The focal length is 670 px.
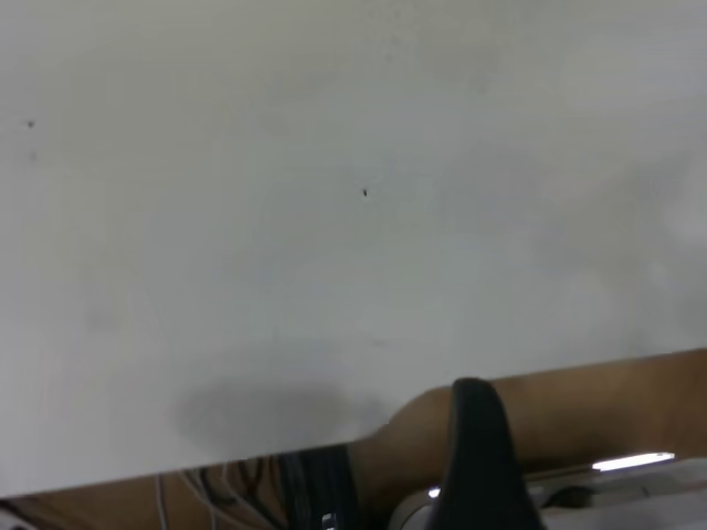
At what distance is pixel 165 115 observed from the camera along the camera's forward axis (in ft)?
1.367

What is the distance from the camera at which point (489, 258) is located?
0.415 meters

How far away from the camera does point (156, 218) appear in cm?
40.4

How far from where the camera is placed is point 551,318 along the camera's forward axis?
0.410 metres

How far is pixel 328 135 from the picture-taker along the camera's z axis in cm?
42.3

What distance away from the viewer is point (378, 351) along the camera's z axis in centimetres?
39.8

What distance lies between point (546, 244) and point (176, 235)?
0.225 m

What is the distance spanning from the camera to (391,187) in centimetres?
41.9

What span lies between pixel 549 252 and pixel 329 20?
203mm

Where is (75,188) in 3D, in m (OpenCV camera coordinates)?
(-0.168, -0.050, 0.404)

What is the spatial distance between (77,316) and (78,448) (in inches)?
2.90

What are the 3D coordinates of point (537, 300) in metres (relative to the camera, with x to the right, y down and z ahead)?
(0.107, 0.017, 0.411)

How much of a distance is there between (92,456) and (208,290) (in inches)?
4.31

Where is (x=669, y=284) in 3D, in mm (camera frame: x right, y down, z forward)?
(190, 7, 420)

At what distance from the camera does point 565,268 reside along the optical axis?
417 mm

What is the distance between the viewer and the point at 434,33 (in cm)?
44.1

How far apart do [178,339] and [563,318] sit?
22.9 centimetres

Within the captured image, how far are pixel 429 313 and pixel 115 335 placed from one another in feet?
0.597
